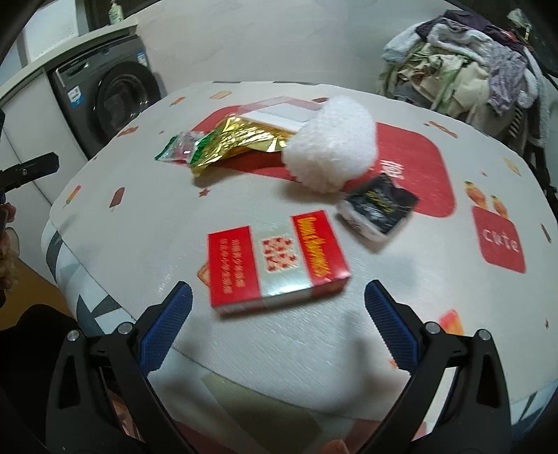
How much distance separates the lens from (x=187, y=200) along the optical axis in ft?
0.676

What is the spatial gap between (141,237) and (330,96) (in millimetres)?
393

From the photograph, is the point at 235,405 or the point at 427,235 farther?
the point at 427,235

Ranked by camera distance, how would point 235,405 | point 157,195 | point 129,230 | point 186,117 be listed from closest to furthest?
point 235,405 → point 129,230 → point 157,195 → point 186,117

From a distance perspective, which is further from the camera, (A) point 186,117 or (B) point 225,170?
(A) point 186,117

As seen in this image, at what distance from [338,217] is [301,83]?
15.71 inches

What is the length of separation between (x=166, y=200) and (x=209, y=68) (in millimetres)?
1082

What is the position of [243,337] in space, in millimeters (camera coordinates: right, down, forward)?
(-23, 75, 127)

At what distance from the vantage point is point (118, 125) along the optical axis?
31.66 inches

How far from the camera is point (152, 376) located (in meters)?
0.110

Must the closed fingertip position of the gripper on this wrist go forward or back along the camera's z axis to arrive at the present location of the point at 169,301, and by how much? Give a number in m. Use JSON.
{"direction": "back", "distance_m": 0.043}

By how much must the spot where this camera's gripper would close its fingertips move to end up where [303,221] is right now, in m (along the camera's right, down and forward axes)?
(0.016, -0.038, 0.020)

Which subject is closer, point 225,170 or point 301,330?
point 301,330

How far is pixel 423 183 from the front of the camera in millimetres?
197

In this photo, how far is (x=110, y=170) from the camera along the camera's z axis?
0.887ft

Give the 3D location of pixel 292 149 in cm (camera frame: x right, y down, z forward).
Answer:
(1.1, -6.1, 16.9)

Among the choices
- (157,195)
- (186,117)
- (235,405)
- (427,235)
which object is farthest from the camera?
(186,117)

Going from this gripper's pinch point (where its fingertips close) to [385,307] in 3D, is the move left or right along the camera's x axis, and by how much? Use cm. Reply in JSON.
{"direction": "right", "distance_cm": 4.7}

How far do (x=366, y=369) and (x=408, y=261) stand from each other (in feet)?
0.289

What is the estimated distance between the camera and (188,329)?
13.1 cm

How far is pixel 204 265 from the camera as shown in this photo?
0.527ft

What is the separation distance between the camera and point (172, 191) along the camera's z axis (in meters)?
0.218

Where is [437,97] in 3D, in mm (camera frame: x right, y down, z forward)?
(489, -390, 443)

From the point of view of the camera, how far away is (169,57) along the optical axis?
80.5cm

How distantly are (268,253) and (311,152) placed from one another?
88 millimetres

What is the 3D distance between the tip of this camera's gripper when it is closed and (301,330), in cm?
3.5

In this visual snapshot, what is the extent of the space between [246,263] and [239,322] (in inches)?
1.64
